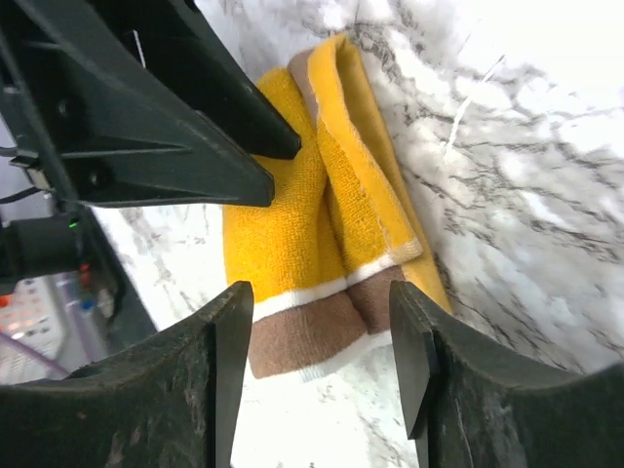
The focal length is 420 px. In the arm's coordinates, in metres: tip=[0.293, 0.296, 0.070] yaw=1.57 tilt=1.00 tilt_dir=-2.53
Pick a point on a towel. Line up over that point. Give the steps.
Towel: pixel (322, 248)
Spot straight below the gripper: (378, 273)
Error right in the picture ≈ -0.025 m
Error up in the picture ≈ 0.009 m
Picture right, in the arm's axes = (cos(yaw), sin(yaw)) = (cos(1.57), sin(1.57)) = (0.001, 1.000)
Picture up, in the arm's axes = (-sin(yaw), cos(yaw)) = (-1.000, 0.001)
Move = error right × picture right + error up × picture up = -0.025 × (0.001, 1.000) + 0.009 × (-1.000, 0.001) = (-0.009, -0.025) m
New position = tip + move = (0.293, 0.296) + (-0.009, -0.025) = (0.284, 0.271) m
Length of the move = √((-0.009)² + (-0.025)²) = 0.027 m
Already lined up (within 0.02 m)? 0.027 ≥ 0.02, so no
